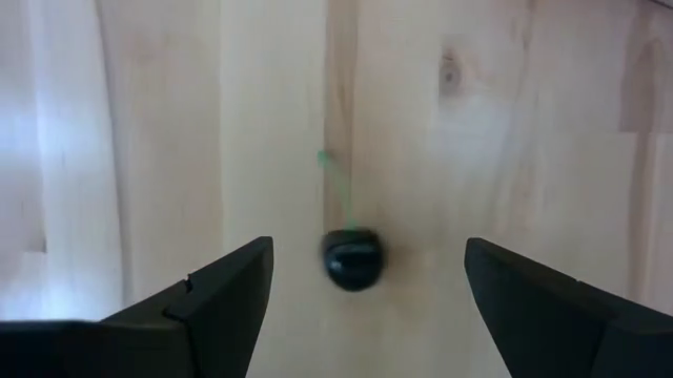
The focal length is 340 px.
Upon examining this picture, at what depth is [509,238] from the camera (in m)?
0.132

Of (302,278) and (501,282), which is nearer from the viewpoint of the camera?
(501,282)

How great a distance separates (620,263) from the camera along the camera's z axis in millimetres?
127

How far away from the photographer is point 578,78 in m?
0.123

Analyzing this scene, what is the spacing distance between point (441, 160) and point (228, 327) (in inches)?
3.79

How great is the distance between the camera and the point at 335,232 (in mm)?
139

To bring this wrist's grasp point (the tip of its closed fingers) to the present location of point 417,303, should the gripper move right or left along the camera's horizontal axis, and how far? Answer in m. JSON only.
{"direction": "right", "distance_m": 0.022}

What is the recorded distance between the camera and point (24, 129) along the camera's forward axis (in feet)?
0.502

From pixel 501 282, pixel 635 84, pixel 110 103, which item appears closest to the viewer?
pixel 501 282

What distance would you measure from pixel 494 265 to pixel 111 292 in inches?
6.42

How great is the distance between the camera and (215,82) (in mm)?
141

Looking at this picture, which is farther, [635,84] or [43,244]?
[43,244]

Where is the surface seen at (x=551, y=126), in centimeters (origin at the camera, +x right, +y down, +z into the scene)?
(7.9, -2.5, 12.6)

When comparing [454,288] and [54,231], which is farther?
[54,231]

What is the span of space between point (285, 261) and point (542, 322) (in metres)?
0.098

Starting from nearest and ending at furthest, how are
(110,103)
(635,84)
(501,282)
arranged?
(501,282) → (635,84) → (110,103)

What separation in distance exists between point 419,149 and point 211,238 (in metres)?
0.095

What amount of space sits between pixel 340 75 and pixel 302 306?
9.7cm

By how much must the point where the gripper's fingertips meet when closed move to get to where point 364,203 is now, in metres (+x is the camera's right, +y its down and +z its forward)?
(0.000, -0.015, 0.029)

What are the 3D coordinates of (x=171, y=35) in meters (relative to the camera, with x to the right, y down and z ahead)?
(-0.070, -0.066, 0.141)

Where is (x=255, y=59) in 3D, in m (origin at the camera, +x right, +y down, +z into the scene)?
(-0.034, -0.054, 0.138)

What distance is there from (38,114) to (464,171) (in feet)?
0.613

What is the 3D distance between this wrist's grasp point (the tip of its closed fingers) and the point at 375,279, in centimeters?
2.4

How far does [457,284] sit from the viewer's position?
0.446 ft

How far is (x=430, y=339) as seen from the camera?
14.0 cm

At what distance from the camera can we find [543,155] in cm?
12.7

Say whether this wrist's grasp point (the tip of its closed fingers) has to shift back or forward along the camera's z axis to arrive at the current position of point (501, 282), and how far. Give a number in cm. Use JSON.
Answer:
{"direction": "back", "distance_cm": 2.3}
